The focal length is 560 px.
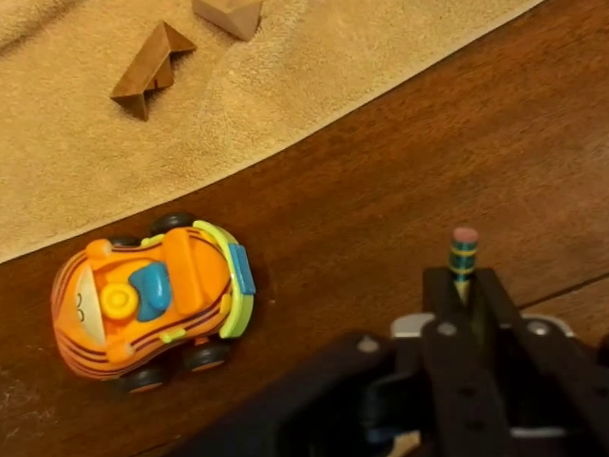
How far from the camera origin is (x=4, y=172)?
1.432 feet

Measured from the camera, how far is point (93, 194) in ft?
1.34

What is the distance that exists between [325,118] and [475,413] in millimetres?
294

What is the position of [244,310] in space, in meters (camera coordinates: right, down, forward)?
(-0.035, 0.048, 0.338)

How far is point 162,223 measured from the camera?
358 mm

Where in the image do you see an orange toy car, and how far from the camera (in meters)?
[152,300], 0.315 meters

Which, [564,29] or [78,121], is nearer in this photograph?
[564,29]

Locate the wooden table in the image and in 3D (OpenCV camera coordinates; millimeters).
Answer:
(343, 205), at (25, -15, 354)

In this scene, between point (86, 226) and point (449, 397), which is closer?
point (449, 397)

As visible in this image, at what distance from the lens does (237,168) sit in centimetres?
38.1

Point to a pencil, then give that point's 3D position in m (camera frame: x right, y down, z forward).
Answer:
[463,256], at (0.046, 0.008, 0.160)

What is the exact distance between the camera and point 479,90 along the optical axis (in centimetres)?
33.6

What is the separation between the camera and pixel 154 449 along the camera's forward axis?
36.7cm

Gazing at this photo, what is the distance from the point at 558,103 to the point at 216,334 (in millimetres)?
245

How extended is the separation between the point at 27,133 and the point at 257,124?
18.1 centimetres

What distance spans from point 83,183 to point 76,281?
0.359 feet

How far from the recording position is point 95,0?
0.43 meters

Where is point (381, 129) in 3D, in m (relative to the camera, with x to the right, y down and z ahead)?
(0.049, -0.063, 0.354)

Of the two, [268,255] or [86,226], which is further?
[86,226]

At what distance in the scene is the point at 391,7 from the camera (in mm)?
359
